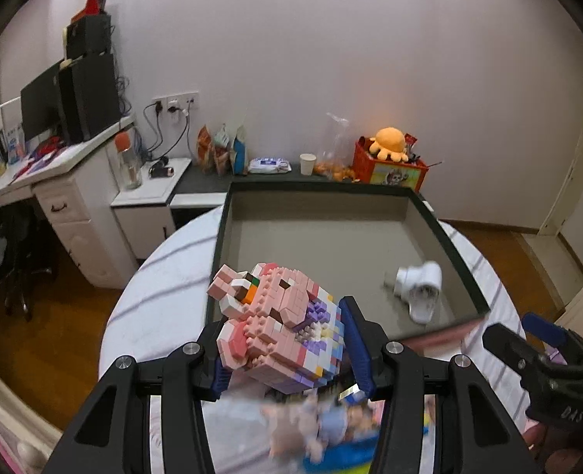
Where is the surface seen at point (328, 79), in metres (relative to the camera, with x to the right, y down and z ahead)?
(0.169, -0.715, 0.907)

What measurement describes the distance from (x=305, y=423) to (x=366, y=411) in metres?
0.056

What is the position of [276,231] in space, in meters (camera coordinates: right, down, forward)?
(-0.021, -0.007, 0.328)

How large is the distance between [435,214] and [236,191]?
159.9cm

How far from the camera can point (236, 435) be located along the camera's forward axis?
0.144 metres

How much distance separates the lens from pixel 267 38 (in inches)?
30.14

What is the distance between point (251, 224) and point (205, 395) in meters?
0.284

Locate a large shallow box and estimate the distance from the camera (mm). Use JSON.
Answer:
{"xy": [466, 273], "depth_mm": 224}

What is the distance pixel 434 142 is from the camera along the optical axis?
3.628 ft

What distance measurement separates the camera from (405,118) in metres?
1.027

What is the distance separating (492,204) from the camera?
143.2cm

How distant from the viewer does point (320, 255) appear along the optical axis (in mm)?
302

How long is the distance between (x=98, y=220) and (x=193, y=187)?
1.492ft

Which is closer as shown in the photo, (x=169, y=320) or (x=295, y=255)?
(x=169, y=320)

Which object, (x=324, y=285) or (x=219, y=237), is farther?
(x=324, y=285)

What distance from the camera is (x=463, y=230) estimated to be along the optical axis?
156.9cm

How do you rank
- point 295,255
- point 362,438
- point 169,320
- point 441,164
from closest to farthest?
1. point 362,438
2. point 169,320
3. point 295,255
4. point 441,164

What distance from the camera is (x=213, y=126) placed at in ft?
3.366
